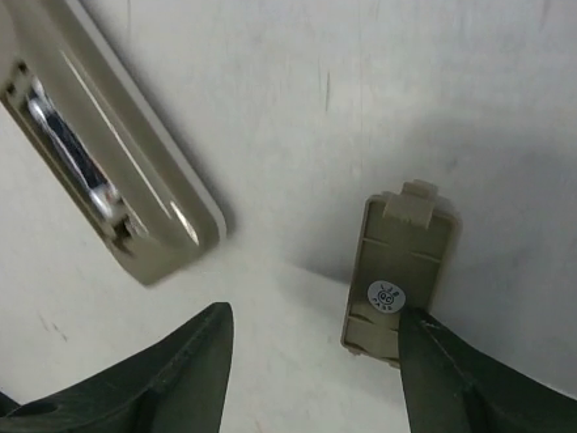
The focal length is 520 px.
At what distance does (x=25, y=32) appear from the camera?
15.6cm

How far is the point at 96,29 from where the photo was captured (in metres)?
0.162

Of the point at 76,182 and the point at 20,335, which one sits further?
the point at 20,335

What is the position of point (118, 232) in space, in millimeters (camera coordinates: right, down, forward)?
(-56, 5, 174)

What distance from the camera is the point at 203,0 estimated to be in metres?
0.142

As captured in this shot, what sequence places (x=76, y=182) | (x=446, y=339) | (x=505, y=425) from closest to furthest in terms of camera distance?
(x=505, y=425) < (x=446, y=339) < (x=76, y=182)

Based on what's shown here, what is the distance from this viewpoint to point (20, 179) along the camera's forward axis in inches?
9.33

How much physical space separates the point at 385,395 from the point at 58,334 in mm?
203

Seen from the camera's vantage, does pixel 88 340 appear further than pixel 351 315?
Yes

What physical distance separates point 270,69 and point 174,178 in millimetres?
46

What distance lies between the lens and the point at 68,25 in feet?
0.514

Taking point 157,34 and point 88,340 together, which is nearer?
point 157,34

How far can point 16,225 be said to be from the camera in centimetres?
25.9

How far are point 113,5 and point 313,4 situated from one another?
0.069 metres

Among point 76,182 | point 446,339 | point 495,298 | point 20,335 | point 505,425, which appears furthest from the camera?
point 20,335

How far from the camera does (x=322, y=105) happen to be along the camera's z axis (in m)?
0.135

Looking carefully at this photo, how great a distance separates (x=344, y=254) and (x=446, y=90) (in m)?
0.057

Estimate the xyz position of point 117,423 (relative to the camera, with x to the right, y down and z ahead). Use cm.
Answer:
(-2.2, 2.7, 6.7)

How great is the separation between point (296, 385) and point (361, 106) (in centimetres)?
11.3

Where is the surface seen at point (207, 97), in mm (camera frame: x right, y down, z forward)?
(-23, -35, 156)

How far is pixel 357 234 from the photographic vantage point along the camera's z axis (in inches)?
5.76

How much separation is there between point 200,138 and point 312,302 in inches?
2.49

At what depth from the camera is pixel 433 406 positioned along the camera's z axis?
0.099m
